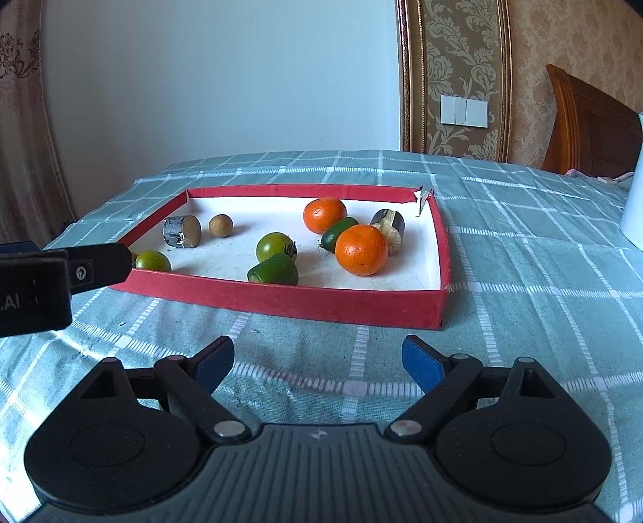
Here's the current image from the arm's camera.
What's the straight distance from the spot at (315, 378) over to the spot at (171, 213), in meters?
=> It comes to 0.297 m.
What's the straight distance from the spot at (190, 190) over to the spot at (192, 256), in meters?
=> It comes to 0.140 m.
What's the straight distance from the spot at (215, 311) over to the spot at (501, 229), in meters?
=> It comes to 0.324 m.
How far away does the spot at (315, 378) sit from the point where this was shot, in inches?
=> 6.8 in or so.
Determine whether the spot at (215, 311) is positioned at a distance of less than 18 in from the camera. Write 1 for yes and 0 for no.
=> 1
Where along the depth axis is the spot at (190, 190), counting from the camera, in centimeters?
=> It's roughly 38.3 cm from the lens.
